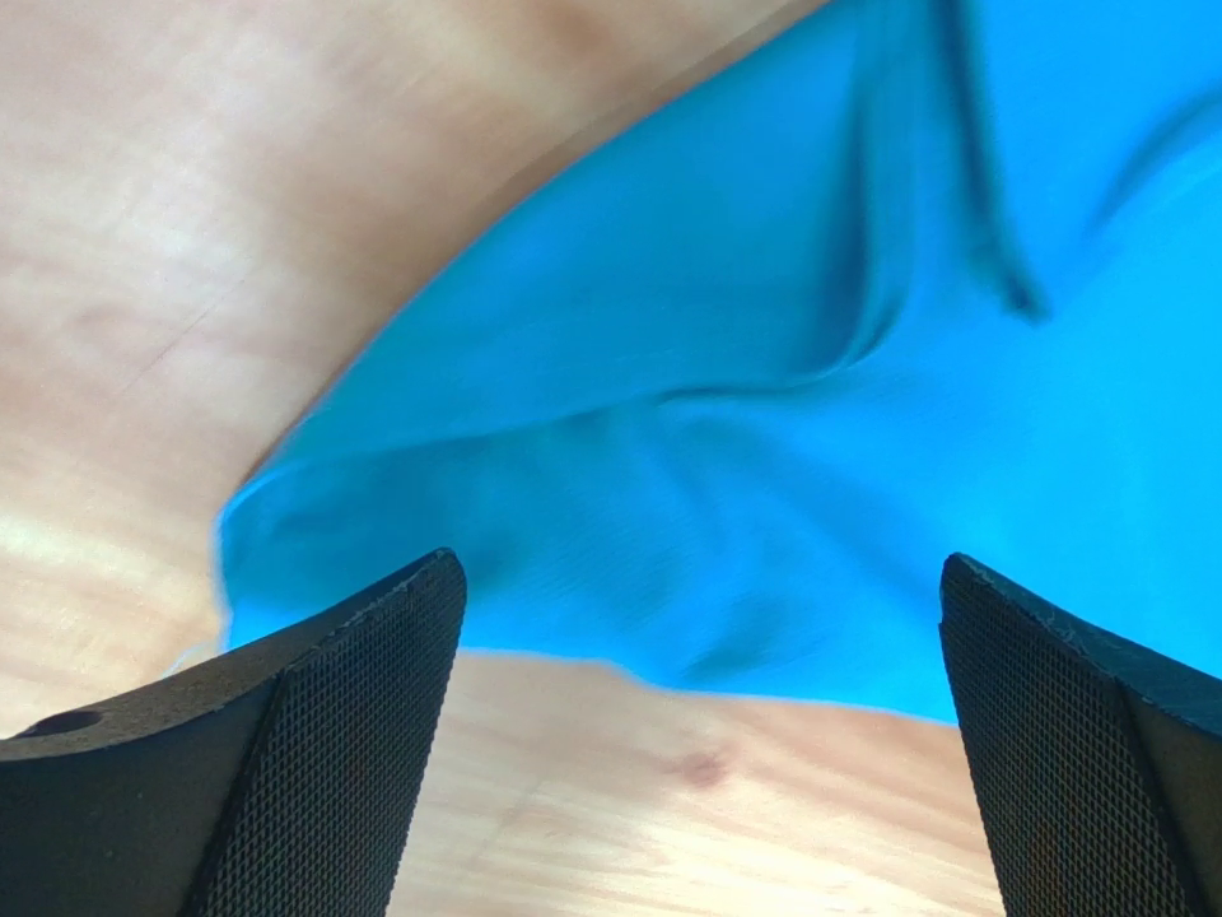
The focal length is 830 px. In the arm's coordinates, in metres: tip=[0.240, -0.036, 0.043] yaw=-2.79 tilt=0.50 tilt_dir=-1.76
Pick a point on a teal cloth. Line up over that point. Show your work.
Teal cloth: at (718, 399)
Where the gripper would land: (657, 488)
Error right in the image ≈ 0.013 m
Error up in the image ≈ 0.020 m
Image right, in the arm's axes = (cos(yaw), sin(yaw)) = (cos(-2.79), sin(-2.79)) = (-0.939, -0.344)
Image up, in the arm's axes = (-sin(yaw), cos(yaw)) = (0.344, -0.939)
Move = error right · image right + error up · image up = 0.013 · (-0.939, -0.344) + 0.020 · (0.344, -0.939) = (-0.005, -0.023) m
Goal = tip + move = (0.240, -0.036) + (-0.005, -0.023) = (0.235, -0.059) m
Distance to move = √((-0.005)² + (-0.023)²) = 0.024 m
Lined up before the move (within 0.02 m)? 0.024 ≥ 0.02, so no
